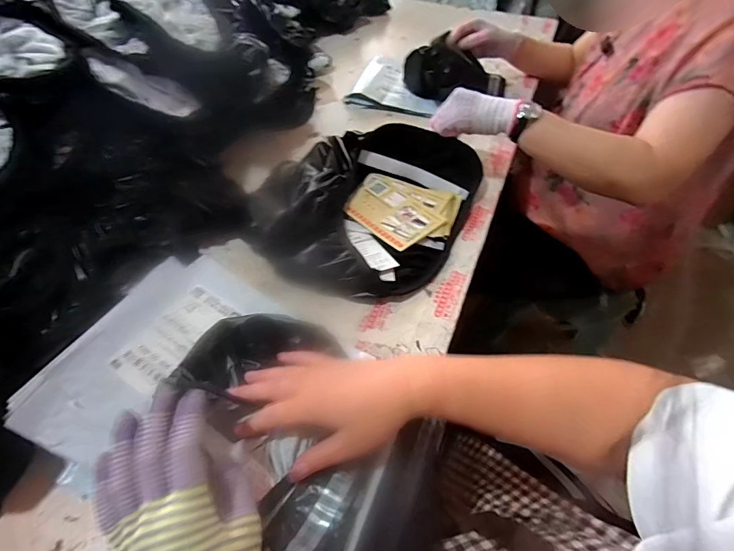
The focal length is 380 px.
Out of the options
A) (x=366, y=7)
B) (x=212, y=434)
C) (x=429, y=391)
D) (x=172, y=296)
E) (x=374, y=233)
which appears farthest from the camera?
(x=366, y=7)

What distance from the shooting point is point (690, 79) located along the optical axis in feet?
1.645

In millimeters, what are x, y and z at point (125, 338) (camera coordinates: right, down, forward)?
(-253, 66, 394)

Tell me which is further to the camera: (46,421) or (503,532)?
(503,532)

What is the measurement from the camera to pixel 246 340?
397mm

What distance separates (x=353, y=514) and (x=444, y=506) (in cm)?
30.7

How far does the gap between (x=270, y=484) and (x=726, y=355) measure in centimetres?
158.0

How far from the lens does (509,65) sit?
0.900 meters

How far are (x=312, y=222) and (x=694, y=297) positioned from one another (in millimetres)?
1315

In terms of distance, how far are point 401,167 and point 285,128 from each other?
262 mm

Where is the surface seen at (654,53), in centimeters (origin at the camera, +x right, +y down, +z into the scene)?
(42.7, -33.0, 58.6)

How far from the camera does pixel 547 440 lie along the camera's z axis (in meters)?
0.321

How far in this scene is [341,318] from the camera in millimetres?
462

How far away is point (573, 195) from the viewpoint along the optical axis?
79.9 centimetres

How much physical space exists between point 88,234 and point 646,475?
1.902 feet

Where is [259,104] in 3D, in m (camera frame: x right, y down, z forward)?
(-0.200, -0.315, 0.704)

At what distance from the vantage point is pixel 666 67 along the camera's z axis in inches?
21.91

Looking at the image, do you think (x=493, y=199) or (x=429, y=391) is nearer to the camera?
(x=429, y=391)

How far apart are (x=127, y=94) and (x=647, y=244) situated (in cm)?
87.3

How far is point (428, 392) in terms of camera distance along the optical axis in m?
0.312

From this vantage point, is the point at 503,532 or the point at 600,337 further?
the point at 600,337

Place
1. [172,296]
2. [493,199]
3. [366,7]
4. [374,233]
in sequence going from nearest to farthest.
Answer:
[172,296] → [374,233] → [493,199] → [366,7]

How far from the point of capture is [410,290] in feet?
1.649
